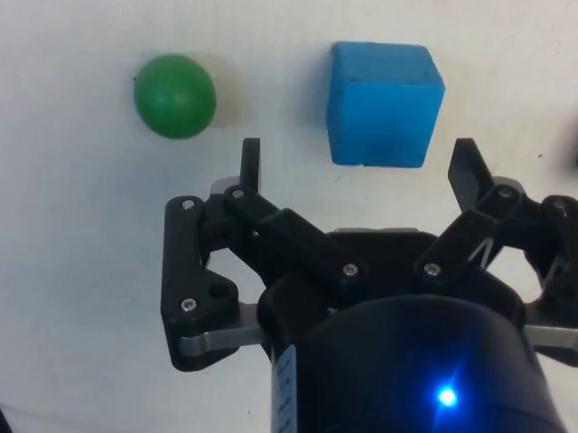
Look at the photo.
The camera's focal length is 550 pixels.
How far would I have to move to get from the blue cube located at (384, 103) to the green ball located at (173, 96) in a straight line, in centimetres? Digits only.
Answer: 10.6
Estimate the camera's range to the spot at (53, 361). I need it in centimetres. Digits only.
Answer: 48.2
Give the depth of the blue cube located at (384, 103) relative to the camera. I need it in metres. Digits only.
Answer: 0.270
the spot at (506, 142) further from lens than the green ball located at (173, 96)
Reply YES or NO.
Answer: YES
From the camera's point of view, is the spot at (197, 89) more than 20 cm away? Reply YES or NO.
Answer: YES
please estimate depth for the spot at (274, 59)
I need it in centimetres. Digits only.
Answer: 31.1
